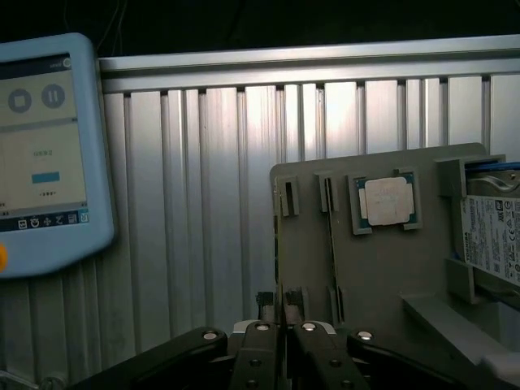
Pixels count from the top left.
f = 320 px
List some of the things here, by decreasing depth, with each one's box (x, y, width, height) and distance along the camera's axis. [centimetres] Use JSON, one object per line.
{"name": "gray plastic tray", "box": [271, 144, 217, 190], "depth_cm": 31.0}
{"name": "light blue tablet", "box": [0, 34, 115, 244], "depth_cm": 30.8}

